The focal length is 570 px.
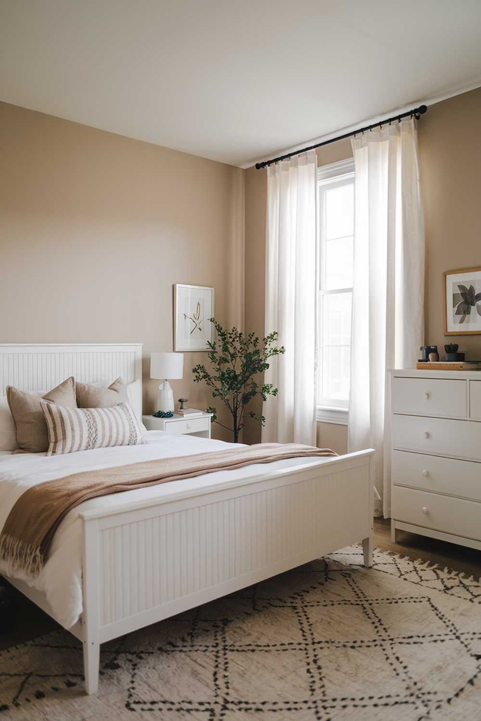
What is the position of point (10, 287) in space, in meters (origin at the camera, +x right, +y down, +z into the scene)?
(-1.54, -0.49, 3.83)

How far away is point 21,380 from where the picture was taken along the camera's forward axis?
12.5ft

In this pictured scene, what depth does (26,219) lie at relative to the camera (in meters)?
3.91

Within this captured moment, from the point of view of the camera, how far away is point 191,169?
16.1 feet

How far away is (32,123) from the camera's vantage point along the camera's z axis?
393cm

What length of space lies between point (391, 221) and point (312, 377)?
1351 millimetres

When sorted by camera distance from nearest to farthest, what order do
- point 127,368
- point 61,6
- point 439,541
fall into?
point 61,6, point 439,541, point 127,368

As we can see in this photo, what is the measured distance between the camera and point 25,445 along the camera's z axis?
3238 mm

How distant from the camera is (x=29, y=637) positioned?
2.36 metres

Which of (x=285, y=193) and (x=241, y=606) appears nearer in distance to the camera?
(x=241, y=606)

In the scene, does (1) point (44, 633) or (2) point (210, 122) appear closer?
(1) point (44, 633)

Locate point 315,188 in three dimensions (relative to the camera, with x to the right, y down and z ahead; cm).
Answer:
(60, -138, 459)

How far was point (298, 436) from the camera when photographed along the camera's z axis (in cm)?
463

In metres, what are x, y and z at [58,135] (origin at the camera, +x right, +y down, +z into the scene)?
(-1.29, -1.60, 4.07)

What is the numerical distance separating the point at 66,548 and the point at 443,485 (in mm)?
2166

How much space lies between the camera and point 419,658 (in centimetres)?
221

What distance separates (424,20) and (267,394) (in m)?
2.88

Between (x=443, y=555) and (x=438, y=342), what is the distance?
4.42 ft

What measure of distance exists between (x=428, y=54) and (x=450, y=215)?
3.25ft

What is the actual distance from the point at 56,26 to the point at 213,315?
8.66ft

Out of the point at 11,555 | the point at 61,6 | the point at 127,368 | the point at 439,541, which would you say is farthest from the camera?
the point at 127,368

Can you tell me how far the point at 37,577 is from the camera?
214cm

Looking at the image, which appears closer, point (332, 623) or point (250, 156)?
point (332, 623)
